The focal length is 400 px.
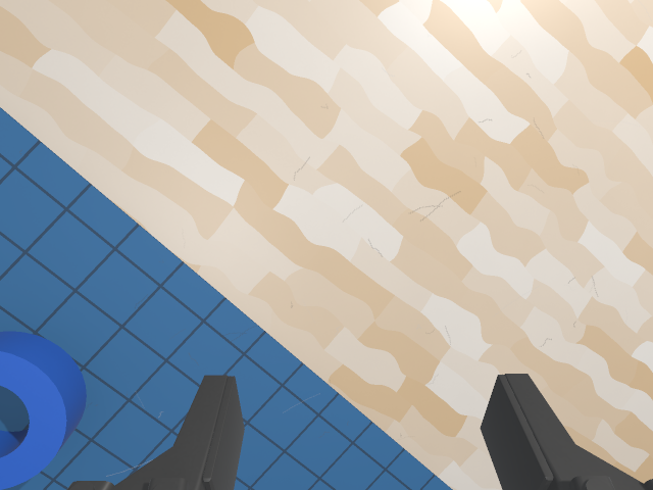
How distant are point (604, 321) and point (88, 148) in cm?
26.7

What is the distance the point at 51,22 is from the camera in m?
0.154

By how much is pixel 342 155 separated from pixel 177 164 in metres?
0.072

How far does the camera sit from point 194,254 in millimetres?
175

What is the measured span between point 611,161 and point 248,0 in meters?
0.192

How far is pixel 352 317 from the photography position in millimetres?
192

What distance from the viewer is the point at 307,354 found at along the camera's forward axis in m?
0.191

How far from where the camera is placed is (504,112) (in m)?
0.191

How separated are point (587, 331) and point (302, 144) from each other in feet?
0.596

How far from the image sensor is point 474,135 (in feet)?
0.624

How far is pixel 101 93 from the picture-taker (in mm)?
160

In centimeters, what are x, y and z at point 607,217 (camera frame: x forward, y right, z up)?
(20.9, 14.7, 1.4)

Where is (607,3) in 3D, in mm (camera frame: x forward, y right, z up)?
(193, 135, 116)

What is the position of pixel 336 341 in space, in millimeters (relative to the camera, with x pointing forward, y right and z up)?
(192, 5, -47)

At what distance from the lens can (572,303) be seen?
0.213 m

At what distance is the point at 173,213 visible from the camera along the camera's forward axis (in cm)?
17.1

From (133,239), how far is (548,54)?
209 mm

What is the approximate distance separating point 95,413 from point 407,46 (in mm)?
215
